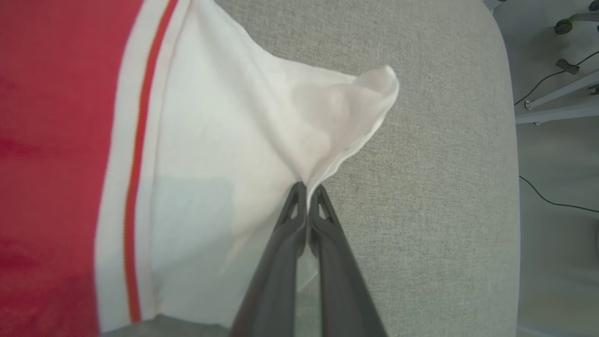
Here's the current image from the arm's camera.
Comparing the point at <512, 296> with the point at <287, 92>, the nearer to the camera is the point at <287, 92>.
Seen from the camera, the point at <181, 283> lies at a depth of 0.093 m.
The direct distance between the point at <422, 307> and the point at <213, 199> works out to 0.143 m.
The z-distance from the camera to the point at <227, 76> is 0.105 m.
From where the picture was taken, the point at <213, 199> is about 0.099 m away.
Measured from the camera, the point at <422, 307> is 0.141 m away.
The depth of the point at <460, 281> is 0.157 m.
